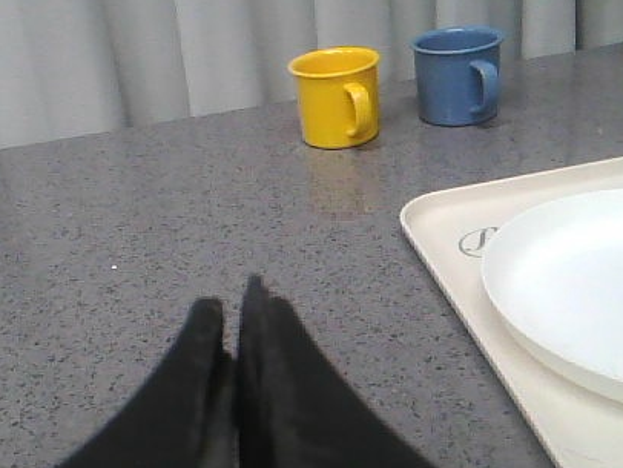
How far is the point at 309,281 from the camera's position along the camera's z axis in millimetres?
459

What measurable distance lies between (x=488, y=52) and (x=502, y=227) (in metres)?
0.228

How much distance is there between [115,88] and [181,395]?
2.268ft

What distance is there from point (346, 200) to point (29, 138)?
0.364 meters

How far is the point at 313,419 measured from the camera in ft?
0.274

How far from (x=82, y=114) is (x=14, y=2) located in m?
0.124

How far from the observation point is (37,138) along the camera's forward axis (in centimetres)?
73.4

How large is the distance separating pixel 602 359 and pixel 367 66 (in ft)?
1.049

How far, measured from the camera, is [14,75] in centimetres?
69.7

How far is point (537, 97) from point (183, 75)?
0.338 m

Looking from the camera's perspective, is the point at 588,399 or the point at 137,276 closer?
the point at 588,399

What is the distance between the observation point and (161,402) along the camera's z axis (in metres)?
0.087

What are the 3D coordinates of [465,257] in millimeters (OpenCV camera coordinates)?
(91, 13, 462)

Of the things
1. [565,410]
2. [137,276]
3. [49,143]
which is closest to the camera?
[565,410]

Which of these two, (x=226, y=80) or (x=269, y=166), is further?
(x=226, y=80)

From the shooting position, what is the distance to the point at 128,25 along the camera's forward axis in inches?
28.26

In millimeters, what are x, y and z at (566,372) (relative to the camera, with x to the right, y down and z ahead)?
(111, 60, 350)

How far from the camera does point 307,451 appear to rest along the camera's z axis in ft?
0.250

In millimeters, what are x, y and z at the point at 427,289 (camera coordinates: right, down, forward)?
(65, 31, 439)

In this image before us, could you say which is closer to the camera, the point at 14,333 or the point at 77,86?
the point at 14,333

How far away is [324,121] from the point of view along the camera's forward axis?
2.067ft

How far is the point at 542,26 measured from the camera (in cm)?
78.2

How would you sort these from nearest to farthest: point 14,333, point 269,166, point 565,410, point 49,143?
point 565,410
point 14,333
point 269,166
point 49,143
